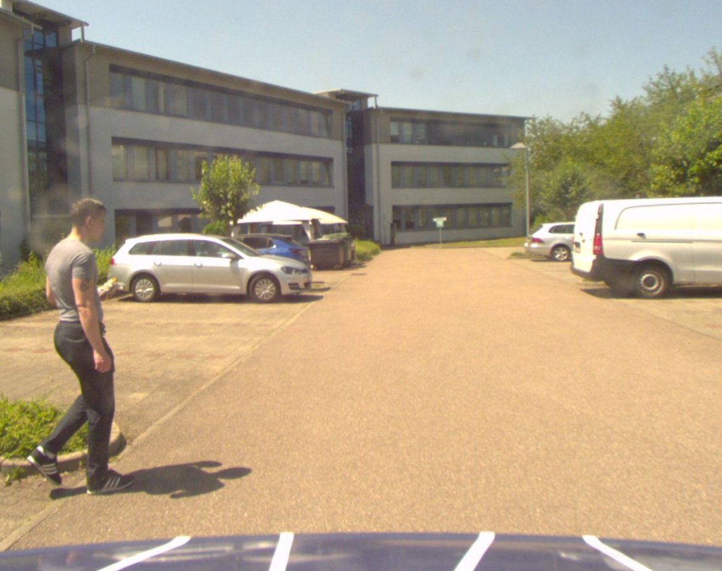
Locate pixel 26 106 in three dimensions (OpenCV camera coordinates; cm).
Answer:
(-1270, -671, 2050)

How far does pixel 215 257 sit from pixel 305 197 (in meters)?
23.0

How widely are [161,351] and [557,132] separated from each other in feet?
117

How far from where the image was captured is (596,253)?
11910 mm

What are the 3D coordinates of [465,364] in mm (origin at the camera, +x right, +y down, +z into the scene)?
(1164, 906, 7196)

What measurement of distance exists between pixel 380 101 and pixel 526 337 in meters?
35.8

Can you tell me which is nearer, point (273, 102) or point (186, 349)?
point (186, 349)

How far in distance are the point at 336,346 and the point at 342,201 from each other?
32.0 meters

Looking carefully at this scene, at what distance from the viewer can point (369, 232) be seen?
1662 inches

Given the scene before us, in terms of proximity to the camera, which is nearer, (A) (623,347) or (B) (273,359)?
(B) (273,359)

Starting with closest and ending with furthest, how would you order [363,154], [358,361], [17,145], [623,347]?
[358,361]
[623,347]
[17,145]
[363,154]

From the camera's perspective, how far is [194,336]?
30.6ft

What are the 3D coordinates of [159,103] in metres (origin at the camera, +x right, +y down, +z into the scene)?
(-10.55, -9.40, 29.01)

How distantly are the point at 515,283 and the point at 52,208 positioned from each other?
1876 centimetres

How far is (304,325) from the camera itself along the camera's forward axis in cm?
1018

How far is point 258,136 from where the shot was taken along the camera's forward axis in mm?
32476

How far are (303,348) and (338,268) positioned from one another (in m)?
13.2

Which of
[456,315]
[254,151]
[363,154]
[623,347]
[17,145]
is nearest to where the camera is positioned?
[623,347]

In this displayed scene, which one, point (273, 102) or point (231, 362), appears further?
point (273, 102)

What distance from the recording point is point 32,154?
22144 mm

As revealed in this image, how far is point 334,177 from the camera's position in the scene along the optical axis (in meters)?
39.2

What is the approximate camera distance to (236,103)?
31005 mm

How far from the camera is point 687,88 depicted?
96.0 ft
